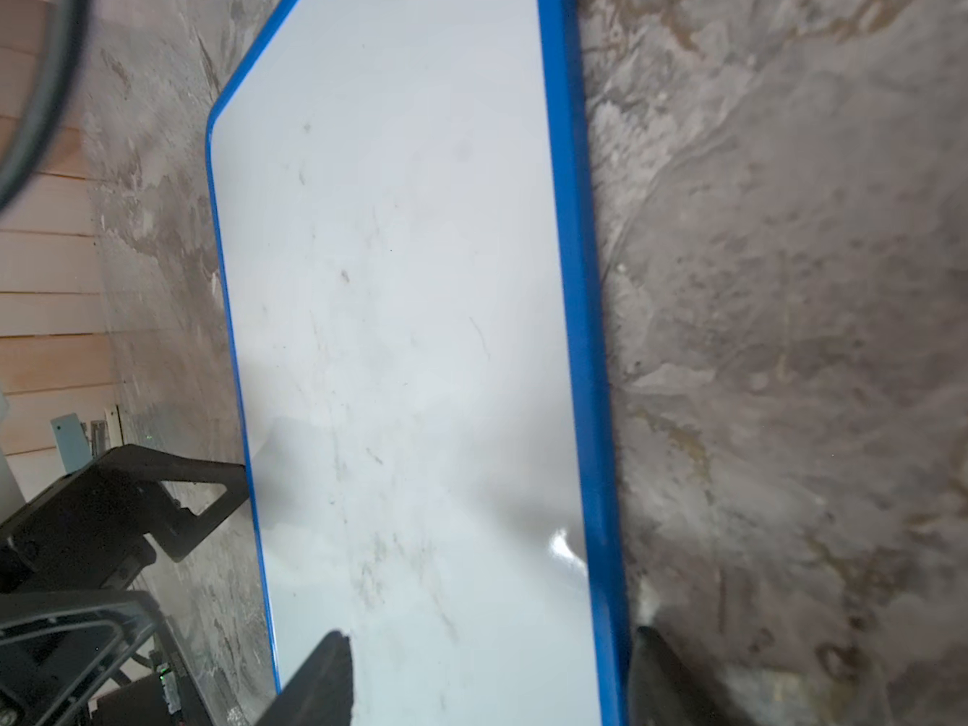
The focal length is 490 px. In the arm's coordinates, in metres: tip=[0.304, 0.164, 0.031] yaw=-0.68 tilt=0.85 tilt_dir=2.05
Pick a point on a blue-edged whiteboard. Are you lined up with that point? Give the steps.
Blue-edged whiteboard: at (397, 148)
Spot straight below the gripper: (569, 608)
Gap right in the image ≈ -0.058 m
Gap up in the image ≈ 0.102 m
Image right, in the arm's axes = (cos(yaw), sin(yaw)) = (cos(-0.68), sin(-0.68)) = (0.778, -0.629)
Image up, in the arm's axes = (-sin(yaw), cos(yaw)) = (0.629, 0.778)
Move = gap right × image right + gap up × image up = -0.058 × (0.778, -0.629) + 0.102 × (0.629, 0.778) = (0.019, 0.116) m
Goal = tip + move = (0.304, 0.164) + (0.019, 0.116) = (0.323, 0.280) m
Length of the move = √(0.019² + 0.116²) = 0.118 m
Lined up (within 0.02 m)? 0.118 ≥ 0.02, so no
